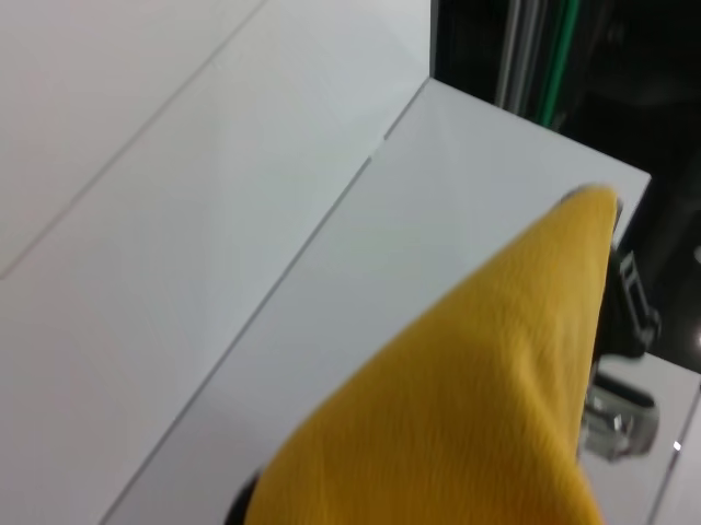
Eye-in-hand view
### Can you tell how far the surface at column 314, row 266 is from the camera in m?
0.842 metres.

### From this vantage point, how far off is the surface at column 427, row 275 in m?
0.841 metres.

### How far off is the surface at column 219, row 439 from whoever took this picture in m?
0.757 metres.

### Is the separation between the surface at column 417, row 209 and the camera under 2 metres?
Yes.

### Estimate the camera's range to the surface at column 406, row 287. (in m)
0.835 metres.

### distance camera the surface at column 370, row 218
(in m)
0.873 metres.

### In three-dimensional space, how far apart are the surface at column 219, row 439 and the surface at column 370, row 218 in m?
0.334 metres.

